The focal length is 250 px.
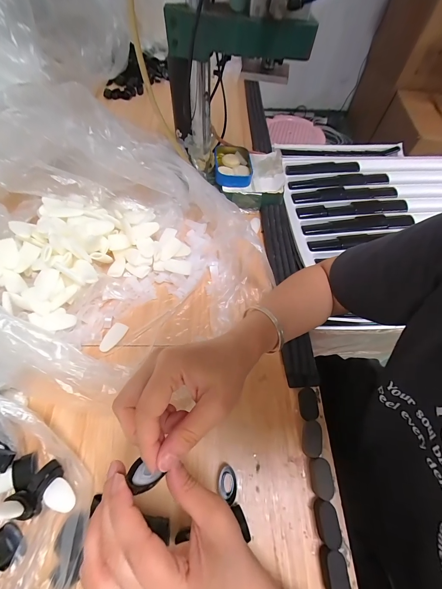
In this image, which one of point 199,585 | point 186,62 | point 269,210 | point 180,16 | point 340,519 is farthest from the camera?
point 269,210

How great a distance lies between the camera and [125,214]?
42.4cm

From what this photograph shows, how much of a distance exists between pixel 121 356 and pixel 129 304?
78mm

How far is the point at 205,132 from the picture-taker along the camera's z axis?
17.24 inches

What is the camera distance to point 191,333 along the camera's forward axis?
367 millimetres

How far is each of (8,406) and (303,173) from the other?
0.67 m

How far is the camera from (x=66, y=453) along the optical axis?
0.885 ft

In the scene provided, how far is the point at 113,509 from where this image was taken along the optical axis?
157 mm

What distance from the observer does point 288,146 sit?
99.2cm

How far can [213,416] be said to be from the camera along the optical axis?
0.599 ft

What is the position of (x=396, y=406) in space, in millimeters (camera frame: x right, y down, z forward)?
(182, 116, 262)

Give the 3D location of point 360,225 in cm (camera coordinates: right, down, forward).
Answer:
(29.3, -14.6, 53.2)

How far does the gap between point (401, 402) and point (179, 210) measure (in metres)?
0.41

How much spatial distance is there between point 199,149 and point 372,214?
1.286ft

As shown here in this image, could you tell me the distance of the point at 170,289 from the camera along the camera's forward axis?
0.40 meters

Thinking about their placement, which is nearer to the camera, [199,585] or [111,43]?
[199,585]

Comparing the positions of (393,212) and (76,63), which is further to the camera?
(76,63)

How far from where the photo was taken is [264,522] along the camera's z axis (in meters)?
0.27

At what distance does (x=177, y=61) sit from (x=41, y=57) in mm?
347

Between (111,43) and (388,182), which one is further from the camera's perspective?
(111,43)

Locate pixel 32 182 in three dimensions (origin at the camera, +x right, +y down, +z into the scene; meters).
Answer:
(-0.269, -0.161, 0.362)

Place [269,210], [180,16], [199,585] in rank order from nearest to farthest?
[199,585] < [180,16] < [269,210]

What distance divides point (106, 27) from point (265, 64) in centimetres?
62.1
